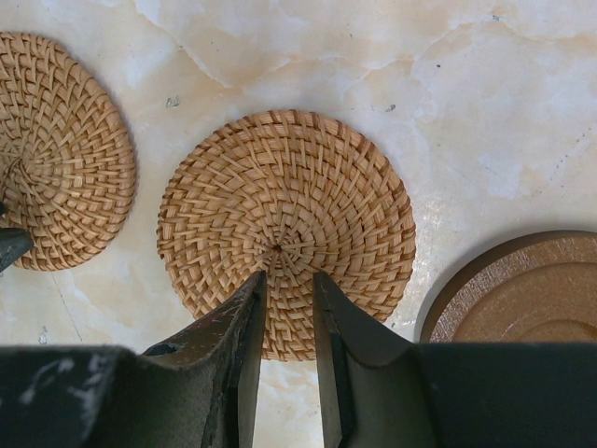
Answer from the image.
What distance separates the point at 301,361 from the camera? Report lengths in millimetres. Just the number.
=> 167
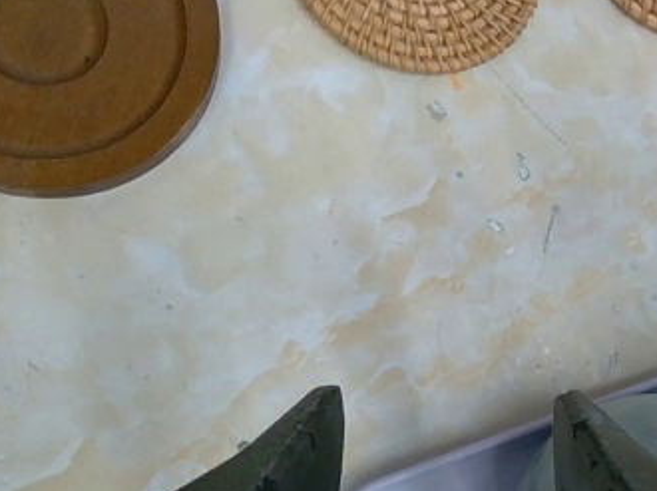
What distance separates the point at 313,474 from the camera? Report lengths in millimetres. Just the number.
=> 120
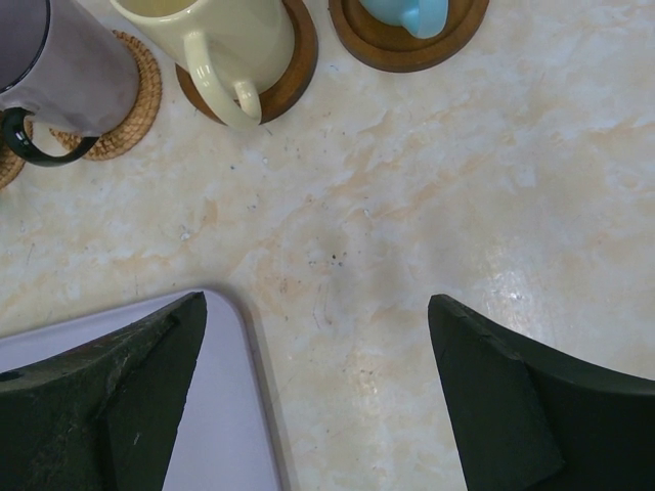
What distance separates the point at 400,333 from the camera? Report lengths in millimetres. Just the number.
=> 266
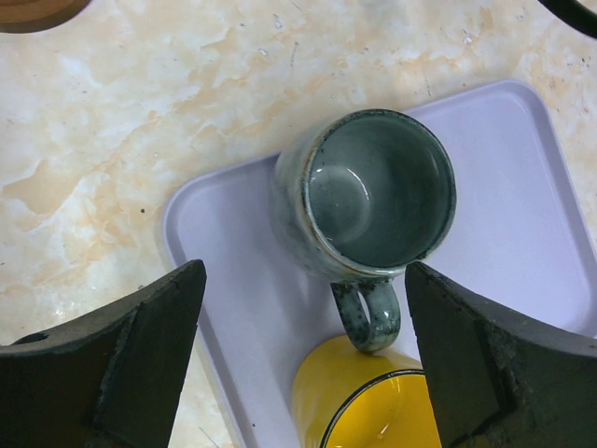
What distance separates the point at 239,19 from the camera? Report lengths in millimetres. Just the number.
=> 250
